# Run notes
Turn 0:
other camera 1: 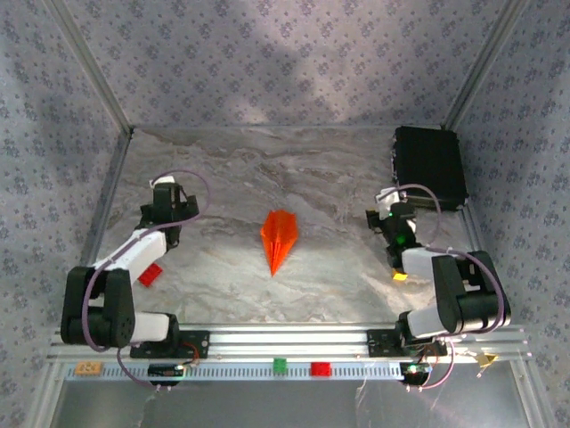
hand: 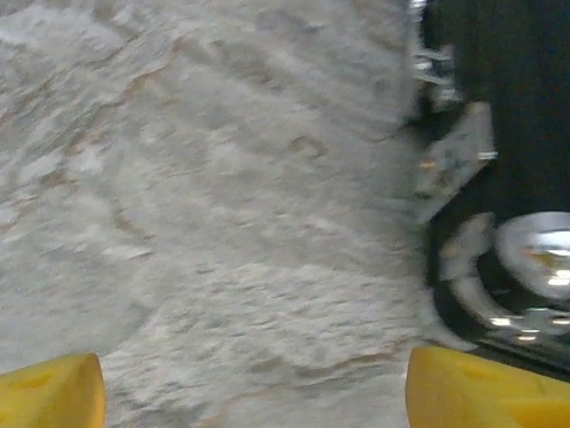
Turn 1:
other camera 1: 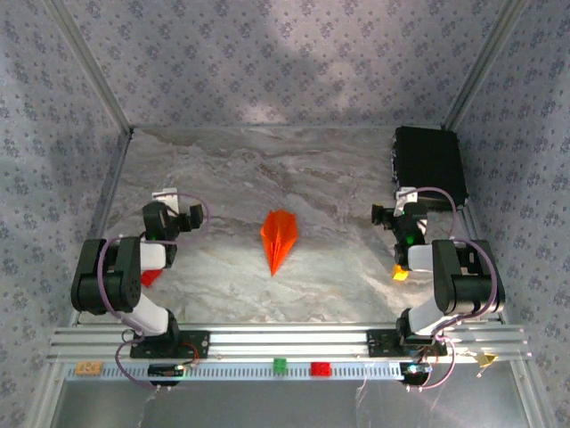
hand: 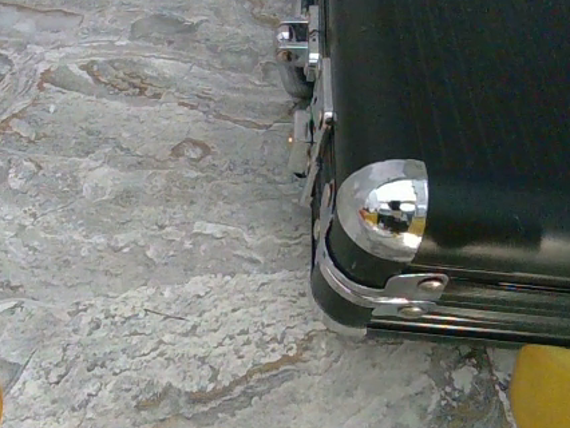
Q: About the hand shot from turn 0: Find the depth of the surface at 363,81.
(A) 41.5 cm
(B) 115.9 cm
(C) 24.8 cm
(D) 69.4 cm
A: C
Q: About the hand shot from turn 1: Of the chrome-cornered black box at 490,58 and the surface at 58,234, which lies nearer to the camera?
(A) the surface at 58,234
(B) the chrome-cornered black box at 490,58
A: B
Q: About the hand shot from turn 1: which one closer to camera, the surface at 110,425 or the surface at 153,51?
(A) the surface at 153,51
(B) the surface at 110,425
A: B
